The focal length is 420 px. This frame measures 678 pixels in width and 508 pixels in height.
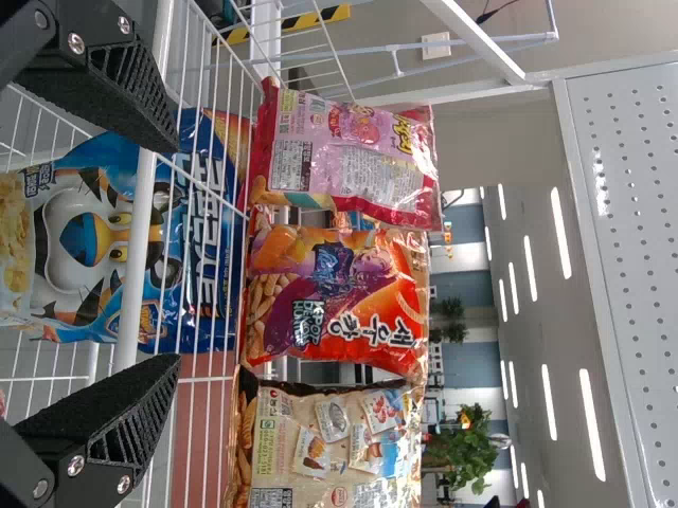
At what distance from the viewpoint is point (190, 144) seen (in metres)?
0.45

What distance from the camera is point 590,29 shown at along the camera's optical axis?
166.5cm

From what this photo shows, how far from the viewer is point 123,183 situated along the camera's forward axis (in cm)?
43.5

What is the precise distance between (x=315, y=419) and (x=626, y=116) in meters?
0.47

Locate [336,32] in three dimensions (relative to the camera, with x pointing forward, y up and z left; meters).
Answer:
(1.958, 1.038, 0.035)

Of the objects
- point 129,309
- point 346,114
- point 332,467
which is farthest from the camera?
point 346,114

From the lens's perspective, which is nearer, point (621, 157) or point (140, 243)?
point (140, 243)

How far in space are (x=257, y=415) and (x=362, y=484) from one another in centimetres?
11.1

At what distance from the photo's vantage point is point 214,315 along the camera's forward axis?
443mm

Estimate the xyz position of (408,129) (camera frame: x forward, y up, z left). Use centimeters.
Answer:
(49.8, 14.6, -7.7)

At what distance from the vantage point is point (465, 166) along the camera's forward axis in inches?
79.07

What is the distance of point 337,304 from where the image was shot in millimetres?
403

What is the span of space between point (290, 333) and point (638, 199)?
38.7 centimetres

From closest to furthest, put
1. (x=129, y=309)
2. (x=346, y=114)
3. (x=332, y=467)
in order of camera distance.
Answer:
(x=129, y=309) < (x=332, y=467) < (x=346, y=114)

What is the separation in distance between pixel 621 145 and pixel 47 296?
0.63 meters

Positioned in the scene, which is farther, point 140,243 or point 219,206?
point 219,206

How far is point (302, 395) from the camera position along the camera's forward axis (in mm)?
397

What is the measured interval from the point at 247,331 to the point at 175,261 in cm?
11.0

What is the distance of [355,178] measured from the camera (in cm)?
45.1

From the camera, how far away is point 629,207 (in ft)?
1.43

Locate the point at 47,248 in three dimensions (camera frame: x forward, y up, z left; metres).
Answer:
(0.417, 0.003, 0.299)

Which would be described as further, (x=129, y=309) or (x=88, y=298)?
(x=88, y=298)

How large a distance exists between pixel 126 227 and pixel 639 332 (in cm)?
52.3
